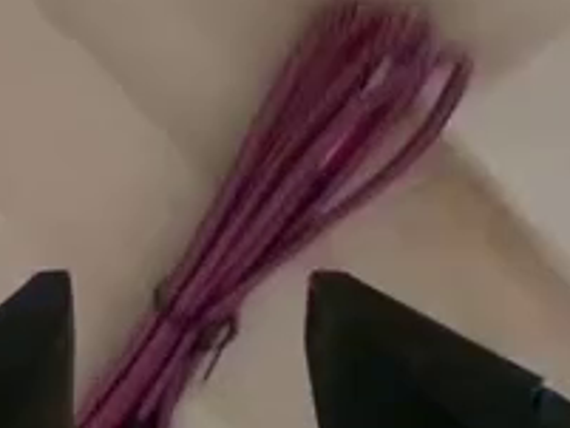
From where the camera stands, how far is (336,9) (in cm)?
17.7

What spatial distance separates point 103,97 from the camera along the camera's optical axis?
0.192 metres

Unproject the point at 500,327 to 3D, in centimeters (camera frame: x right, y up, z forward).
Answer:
(4.4, -2.4, 21.1)

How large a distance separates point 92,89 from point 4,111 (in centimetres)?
2.2

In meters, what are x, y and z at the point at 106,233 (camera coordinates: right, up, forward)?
(-0.042, -0.005, 0.211)

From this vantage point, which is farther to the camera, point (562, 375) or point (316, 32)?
point (562, 375)

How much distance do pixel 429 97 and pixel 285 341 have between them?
2.75 inches

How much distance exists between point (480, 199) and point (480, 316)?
2.9cm

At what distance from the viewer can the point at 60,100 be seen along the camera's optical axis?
0.636 feet

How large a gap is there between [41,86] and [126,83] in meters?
0.019

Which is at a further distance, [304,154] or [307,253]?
[307,253]

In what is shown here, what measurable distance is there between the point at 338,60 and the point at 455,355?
3.97 inches

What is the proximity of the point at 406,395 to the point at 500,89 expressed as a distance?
0.110 meters

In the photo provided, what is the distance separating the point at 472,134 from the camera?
0.615 ft

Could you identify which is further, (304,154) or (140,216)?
(140,216)

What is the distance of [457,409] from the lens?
7.7cm

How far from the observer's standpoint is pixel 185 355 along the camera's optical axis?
21.3cm

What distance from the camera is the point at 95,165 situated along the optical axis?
0.661ft

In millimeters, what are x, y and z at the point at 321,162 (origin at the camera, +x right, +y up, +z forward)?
(6, 10, 185)

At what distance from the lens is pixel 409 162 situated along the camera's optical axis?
18.7 cm

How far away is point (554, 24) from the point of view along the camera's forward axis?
0.573 ft
